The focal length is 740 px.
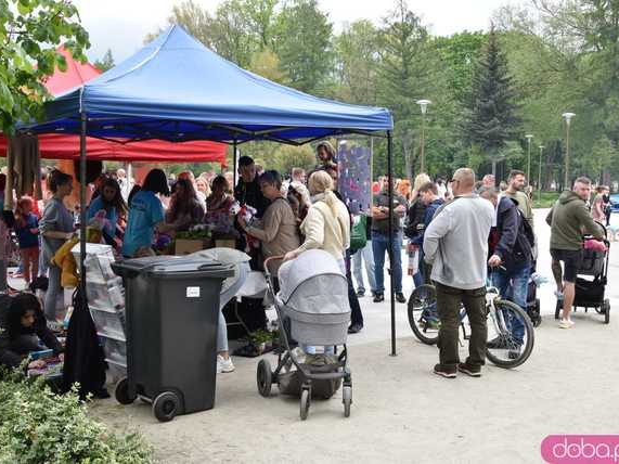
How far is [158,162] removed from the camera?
1326 cm

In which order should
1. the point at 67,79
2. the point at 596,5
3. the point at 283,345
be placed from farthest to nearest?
1. the point at 596,5
2. the point at 67,79
3. the point at 283,345

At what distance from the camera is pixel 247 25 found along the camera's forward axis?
64924mm

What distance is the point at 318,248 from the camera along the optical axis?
22.0 ft

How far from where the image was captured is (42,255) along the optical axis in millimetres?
9572

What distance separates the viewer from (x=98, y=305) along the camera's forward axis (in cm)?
617

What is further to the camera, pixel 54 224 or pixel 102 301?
pixel 54 224

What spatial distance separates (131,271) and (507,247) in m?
4.19

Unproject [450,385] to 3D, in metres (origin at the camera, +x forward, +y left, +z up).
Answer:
(6.56, -1.25, -1.36)

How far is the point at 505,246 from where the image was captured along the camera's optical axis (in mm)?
7908

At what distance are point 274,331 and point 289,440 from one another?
9.61 ft

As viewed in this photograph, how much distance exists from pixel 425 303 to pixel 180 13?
5605 centimetres

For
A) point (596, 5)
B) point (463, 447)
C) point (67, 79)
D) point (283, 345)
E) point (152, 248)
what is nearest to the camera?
point (463, 447)

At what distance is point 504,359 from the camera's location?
24.4 ft

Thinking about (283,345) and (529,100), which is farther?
(529,100)

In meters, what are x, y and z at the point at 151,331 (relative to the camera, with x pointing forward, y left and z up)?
(5.47, 1.18, -0.74)

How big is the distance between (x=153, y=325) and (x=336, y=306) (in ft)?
4.53

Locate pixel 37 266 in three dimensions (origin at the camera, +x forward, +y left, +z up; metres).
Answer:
(11.51, 4.27, -0.54)

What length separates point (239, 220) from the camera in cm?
796

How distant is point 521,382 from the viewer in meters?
6.69

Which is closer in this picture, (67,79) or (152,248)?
(152,248)

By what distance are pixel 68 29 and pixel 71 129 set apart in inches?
135

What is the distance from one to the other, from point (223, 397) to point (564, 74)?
6024cm
